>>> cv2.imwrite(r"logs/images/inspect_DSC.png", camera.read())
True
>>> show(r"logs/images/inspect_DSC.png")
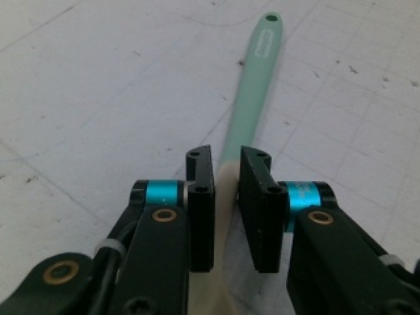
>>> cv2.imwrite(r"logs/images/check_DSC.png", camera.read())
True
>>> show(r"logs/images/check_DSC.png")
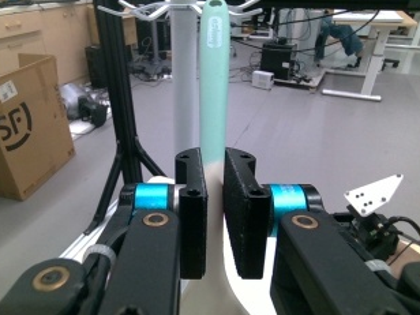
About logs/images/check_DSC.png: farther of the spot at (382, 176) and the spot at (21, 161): The spot at (382, 176)
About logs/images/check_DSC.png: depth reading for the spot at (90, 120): 88.7 in
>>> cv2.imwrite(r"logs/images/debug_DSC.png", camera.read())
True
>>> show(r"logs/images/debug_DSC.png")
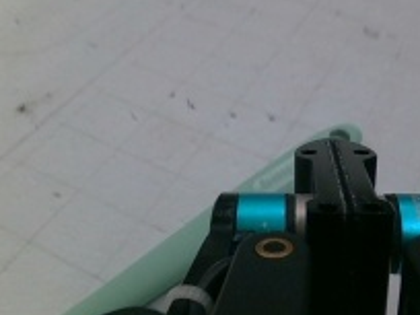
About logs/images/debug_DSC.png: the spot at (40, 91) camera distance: 7.1 in
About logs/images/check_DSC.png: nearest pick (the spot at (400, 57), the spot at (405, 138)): The spot at (405, 138)
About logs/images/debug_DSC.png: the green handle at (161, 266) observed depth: 5.1 in
